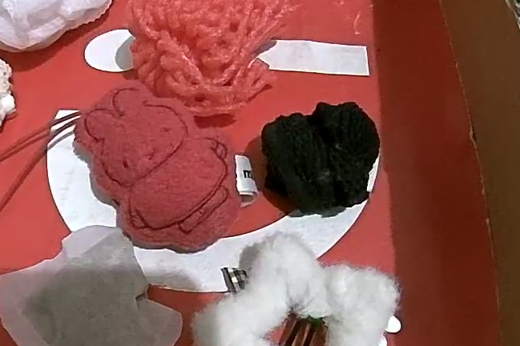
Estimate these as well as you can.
<question>Putting the grey star sachet at pixel [90, 327] and the black scrunchie in a lunchbox without changing their sideways order in the image, on which side does the black scrunchie end up: right or left?</question>
<answer>right</answer>
<question>Is the red rabbit sponge lost if only the left half of the frame is kept?</question>
<answer>no</answer>
<question>After the wrist spins the camera half a turn around its viewing axis, where would the white fluffy star clip be relative to the red rabbit sponge: right or left?</question>
<answer>left</answer>
<question>In a per-half count of items, which half's total, right or left, does the grey star sachet at pixel [90, 327] add to?</question>
<answer>left</answer>
